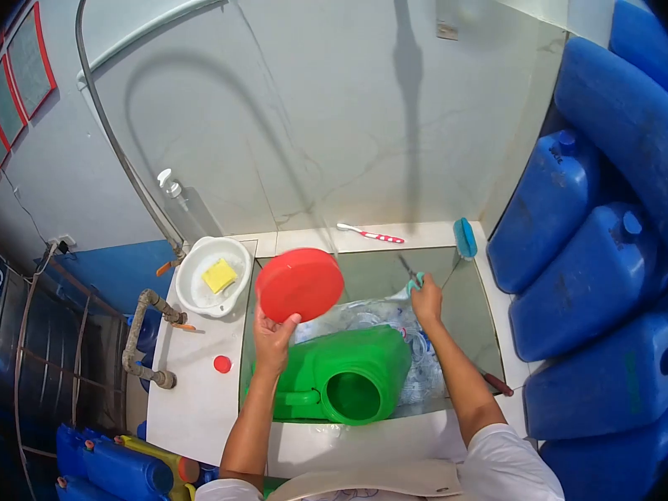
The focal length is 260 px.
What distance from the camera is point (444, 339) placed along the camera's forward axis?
422mm

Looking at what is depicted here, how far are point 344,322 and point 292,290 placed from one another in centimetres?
61.2

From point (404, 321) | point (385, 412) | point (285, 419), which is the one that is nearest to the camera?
point (385, 412)

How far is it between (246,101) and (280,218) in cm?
33.2

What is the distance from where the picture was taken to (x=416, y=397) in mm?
735

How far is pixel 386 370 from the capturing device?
43.0 centimetres

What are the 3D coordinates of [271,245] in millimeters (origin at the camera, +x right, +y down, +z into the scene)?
(-167, -13, 682)

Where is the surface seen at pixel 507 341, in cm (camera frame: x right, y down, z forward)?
(40.0, 21.1, 46.7)

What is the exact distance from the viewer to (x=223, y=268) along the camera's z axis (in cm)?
61.0

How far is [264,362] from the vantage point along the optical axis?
0.340m

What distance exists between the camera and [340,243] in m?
0.667

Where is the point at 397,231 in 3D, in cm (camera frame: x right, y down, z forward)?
(17.0, -5.1, 67.7)

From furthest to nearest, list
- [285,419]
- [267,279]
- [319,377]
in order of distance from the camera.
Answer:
1. [285,419]
2. [319,377]
3. [267,279]

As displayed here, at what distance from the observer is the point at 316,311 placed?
36.6 cm

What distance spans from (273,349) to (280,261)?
0.425ft

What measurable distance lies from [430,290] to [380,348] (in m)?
0.158

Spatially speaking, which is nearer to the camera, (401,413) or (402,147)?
(402,147)

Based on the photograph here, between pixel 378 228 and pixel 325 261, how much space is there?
0.366 metres

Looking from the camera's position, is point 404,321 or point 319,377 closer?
point 319,377

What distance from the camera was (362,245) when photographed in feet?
2.159

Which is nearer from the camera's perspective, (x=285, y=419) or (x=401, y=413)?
(x=285, y=419)

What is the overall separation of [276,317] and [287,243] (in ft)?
1.146

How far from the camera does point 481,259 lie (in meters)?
0.610
